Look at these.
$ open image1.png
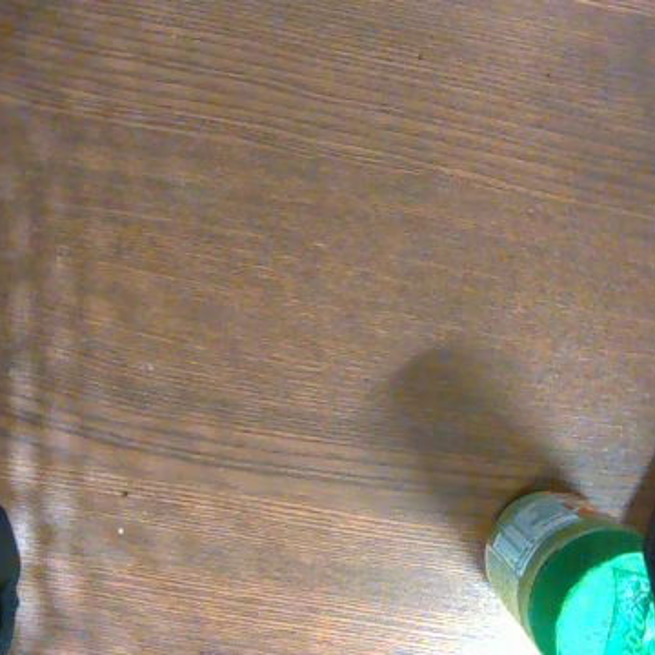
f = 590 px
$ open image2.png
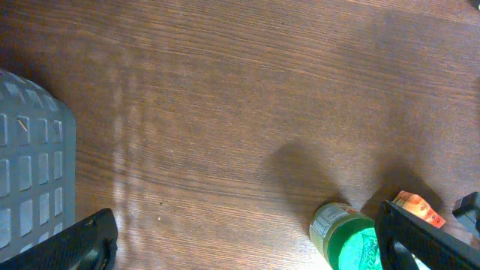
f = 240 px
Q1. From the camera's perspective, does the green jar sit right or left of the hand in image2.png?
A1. Right.

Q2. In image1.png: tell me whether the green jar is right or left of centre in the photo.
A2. Right.

